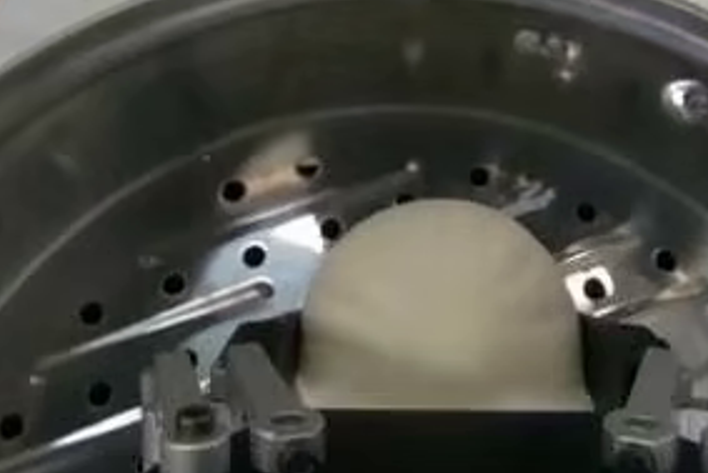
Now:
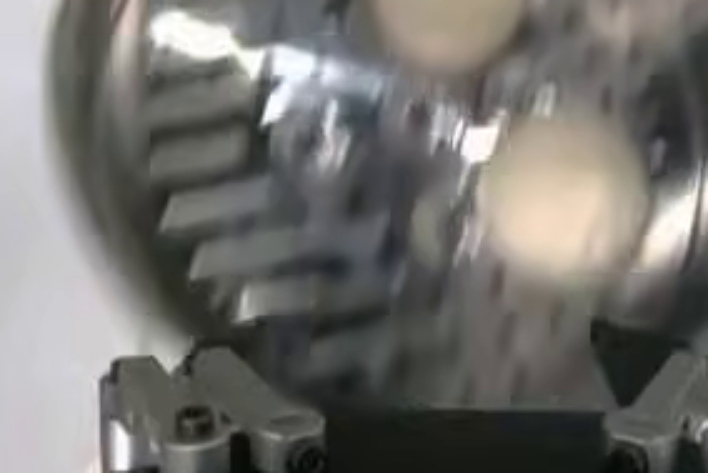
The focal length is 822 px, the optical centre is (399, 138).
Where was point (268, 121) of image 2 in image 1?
out of view
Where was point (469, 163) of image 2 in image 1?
out of view
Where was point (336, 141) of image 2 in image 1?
out of view
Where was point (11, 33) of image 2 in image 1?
out of view
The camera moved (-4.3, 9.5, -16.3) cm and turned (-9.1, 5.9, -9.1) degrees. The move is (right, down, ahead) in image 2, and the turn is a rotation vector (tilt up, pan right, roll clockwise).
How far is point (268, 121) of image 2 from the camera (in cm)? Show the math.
Same point in image 1: out of view, so can't triangulate
Depth by eye ≈ 36.9 cm
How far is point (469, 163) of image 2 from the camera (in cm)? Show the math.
Same point in image 1: out of view, so can't triangulate
Depth by eye ≈ 38.0 cm
